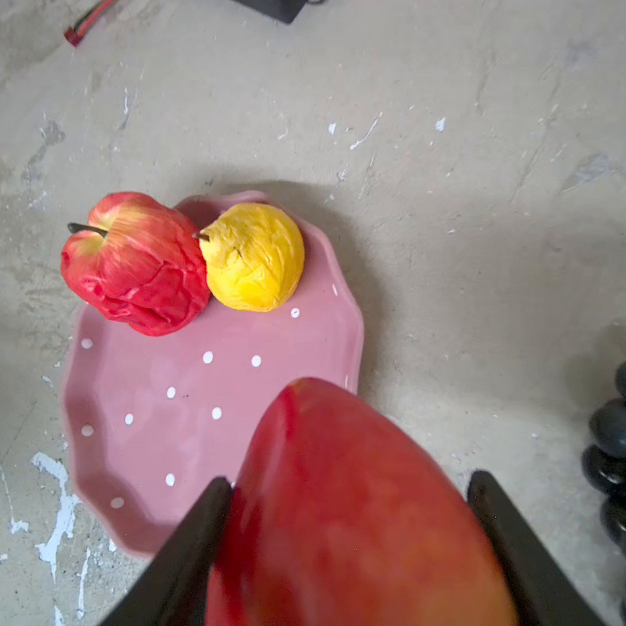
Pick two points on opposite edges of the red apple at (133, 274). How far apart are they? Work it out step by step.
Actual size ~ 6.1 cm
Edges: (110, 319), (167, 208)
Apparent size = sqrt((167 - 110)**2 + (319 - 208)**2) = 125 px
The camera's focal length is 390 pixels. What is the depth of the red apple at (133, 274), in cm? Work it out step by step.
Depth = focal length * actual size / apparent size = 390 * 6.1 / 125 = 19.0 cm
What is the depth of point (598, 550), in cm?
16.8
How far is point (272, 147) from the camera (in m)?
0.273
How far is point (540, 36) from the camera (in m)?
0.235
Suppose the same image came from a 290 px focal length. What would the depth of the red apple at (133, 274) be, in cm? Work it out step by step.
Depth = focal length * actual size / apparent size = 290 * 6.1 / 125 = 14.2 cm
